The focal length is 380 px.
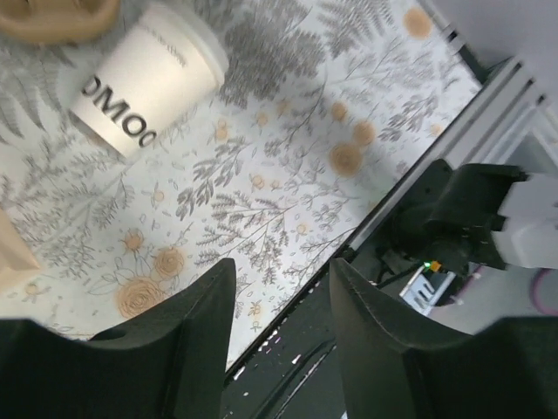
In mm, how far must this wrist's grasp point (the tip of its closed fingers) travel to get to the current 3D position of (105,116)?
221

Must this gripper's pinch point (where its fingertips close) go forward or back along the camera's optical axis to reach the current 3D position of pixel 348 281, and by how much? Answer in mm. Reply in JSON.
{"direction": "back", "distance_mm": 35}

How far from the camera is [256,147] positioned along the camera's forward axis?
399mm

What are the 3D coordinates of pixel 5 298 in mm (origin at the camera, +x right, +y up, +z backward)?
(-230, -75, -318)

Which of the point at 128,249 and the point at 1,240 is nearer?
the point at 1,240

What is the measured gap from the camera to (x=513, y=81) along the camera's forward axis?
0.524 m

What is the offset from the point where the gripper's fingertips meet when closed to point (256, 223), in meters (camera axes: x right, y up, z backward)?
(-0.025, 0.006, -0.242)

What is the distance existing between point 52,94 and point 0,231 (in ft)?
0.425

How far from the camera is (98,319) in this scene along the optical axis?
337mm

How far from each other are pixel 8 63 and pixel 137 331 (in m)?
0.371

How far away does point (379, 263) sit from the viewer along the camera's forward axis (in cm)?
42.1

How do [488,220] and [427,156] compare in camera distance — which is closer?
[488,220]

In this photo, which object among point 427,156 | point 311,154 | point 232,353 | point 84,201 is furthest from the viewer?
point 427,156

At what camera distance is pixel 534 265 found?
0.940ft

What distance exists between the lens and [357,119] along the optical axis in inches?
17.33

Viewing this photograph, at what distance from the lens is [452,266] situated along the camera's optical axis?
346mm

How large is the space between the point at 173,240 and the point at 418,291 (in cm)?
28.6

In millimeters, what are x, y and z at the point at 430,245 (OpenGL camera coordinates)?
(139, -33, -340)

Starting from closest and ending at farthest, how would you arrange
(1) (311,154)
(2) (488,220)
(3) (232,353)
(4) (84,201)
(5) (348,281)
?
(5) (348,281) < (2) (488,220) < (4) (84,201) < (3) (232,353) < (1) (311,154)

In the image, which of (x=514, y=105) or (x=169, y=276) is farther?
(x=514, y=105)

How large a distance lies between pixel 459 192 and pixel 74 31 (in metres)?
0.348

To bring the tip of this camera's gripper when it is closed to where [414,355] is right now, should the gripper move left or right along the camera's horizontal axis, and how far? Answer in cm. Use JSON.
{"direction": "right", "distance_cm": 1.6}

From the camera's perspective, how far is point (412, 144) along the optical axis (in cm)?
46.1

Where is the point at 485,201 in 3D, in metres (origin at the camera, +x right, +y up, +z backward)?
(0.169, 0.007, -0.301)

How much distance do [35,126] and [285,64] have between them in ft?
0.836

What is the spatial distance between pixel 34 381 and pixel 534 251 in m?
0.326

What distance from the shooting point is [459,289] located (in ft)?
1.495
